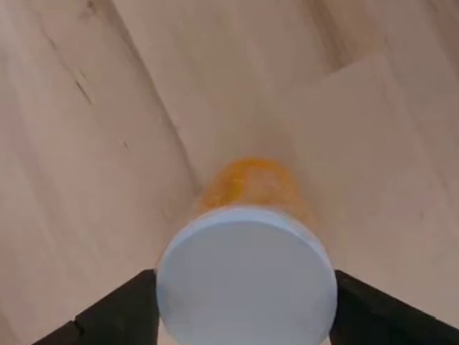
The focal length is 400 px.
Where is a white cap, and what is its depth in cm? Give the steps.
Position in the image: (245, 270)
Edge pixels: (157, 290), (335, 290)
Apparent size = 335 − 157 = 178 px
Actual size ≈ 4.2 cm
Distance from the camera = focal length × actual size ÷ apparent size = 400 × 4.2 ÷ 178 = 9.4 cm
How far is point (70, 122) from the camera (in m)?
0.185
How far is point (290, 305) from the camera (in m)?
0.094
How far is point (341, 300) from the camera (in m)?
0.093
